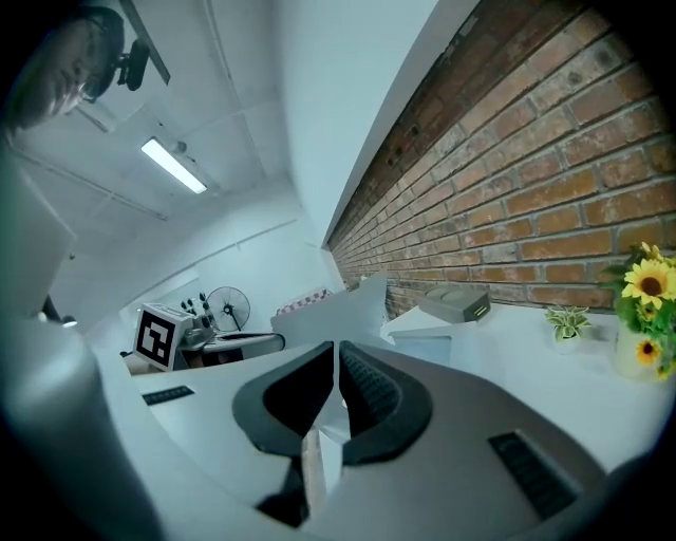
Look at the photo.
(1) The surface at (207, 350) or the surface at (275, 309), farther from camera?
Solution: surface at (275, 309)
(2) please estimate depth for the surface at (456, 194)
Measure in millimetres. A rough figure will do. Leave out the unit.
Solution: 403
(3) what is distance between the surface at (311, 143) and the surface at (275, 309)
Measure in millimetres. A rough figure will do. Leave out the unit.
Solution: 2706
(4) How far into the scene is the surface at (281, 255), counting from the camera in millimetres? A rough figure will do. Leave out the unit.
Solution: 2901
(5) Is it the case that the surface at (381, 242) is closer to the camera than the surface at (438, 244)?
Solution: nope
(6) Give the 3D distance separating the surface at (456, 194) and the surface at (438, 244). Measure in millimetres. A rough figure will do. Leave out the unit.
Solution: 210
(7) The surface at (311, 143) — depth in millimetres? A rough figure will do. Leave out the unit.
Solution: 1024
(8) how far is the surface at (381, 242) from the surface at (207, 350) in real life
Measure in millimetres. A rough figure will do. Leave out the unit.
Solution: 997
